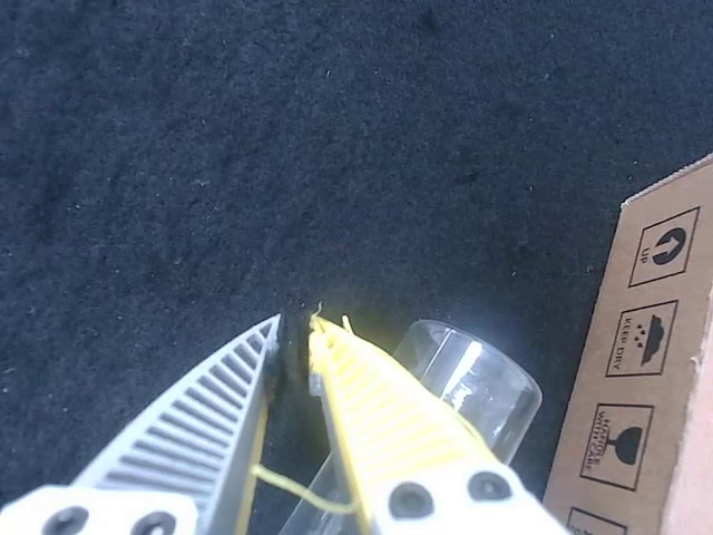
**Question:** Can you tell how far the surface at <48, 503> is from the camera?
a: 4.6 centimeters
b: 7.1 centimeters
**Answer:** b

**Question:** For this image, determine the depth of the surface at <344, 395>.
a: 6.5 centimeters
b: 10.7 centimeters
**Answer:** b

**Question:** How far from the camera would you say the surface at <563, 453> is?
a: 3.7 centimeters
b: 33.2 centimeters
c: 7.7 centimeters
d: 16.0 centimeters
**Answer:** d

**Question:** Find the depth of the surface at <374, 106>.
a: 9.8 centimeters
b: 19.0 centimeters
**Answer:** b

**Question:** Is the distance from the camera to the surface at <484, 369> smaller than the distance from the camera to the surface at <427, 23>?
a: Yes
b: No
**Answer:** a

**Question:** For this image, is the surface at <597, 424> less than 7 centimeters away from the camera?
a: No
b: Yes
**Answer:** a

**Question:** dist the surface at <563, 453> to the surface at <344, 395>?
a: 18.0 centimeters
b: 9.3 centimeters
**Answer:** b

